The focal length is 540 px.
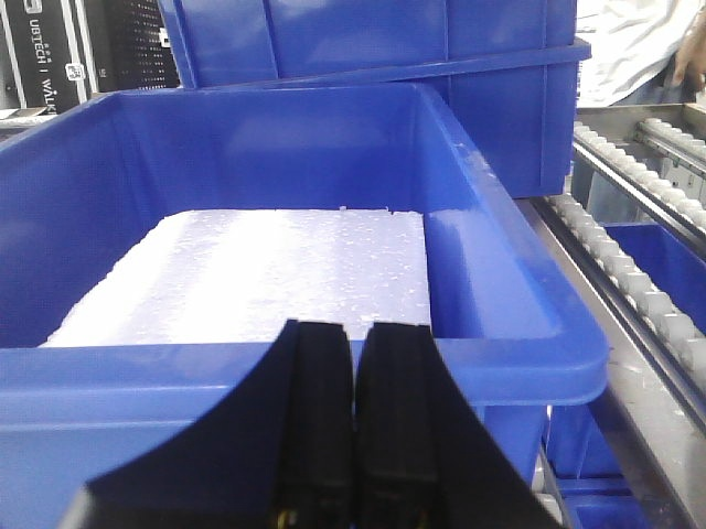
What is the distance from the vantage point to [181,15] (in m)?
0.57

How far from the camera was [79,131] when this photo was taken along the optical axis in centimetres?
49.9

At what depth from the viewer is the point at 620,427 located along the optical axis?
33.0cm

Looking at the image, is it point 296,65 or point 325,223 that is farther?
point 296,65

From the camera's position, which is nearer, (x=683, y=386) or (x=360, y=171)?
(x=683, y=386)

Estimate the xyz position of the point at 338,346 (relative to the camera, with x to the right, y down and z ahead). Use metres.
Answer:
(-0.001, 0.021, 0.107)

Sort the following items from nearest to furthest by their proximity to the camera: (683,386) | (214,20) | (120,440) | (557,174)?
(120,440) → (683,386) → (214,20) → (557,174)

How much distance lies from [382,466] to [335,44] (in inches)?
22.17

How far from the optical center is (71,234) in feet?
1.51

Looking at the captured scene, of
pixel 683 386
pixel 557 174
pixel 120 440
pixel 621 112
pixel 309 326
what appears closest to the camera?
pixel 309 326

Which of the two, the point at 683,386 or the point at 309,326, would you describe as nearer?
the point at 309,326

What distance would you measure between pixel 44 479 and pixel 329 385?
0.13 m

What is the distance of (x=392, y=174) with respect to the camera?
61.3 centimetres

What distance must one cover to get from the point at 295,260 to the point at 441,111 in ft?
0.59

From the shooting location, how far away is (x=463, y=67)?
589 mm

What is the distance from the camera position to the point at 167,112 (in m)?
0.59

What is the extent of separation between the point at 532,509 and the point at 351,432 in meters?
0.03

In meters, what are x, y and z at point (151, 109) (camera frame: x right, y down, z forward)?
(-0.205, -0.142, 0.591)

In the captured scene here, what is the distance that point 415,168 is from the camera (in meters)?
0.56

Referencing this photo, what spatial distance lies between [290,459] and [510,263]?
0.540 feet

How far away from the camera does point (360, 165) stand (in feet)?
2.01

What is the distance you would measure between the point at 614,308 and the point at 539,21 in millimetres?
304

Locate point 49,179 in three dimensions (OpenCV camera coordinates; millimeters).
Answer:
(-233, -49, 436)
